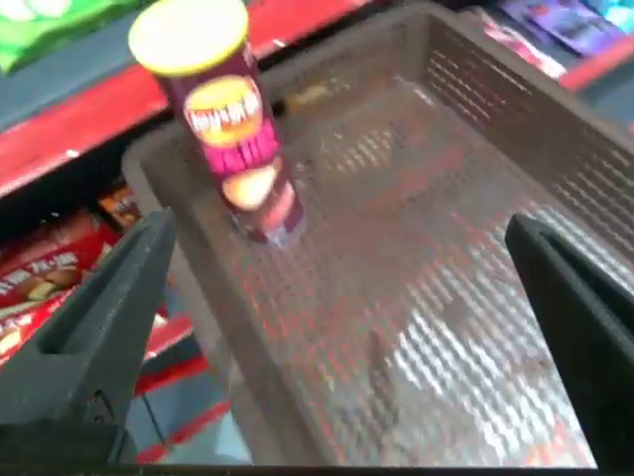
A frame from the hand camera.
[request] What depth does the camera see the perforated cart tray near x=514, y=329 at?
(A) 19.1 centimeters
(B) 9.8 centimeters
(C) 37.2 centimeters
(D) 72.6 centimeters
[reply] C
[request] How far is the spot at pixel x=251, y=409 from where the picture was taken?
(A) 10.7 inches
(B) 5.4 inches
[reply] A
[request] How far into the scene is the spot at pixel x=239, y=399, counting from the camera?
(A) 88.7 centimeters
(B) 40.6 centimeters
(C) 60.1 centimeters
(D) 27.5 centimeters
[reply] D
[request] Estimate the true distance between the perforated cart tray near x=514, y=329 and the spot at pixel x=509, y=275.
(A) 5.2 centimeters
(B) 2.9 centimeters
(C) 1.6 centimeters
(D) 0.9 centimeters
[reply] A
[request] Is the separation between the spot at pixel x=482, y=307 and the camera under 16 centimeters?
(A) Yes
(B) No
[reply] B
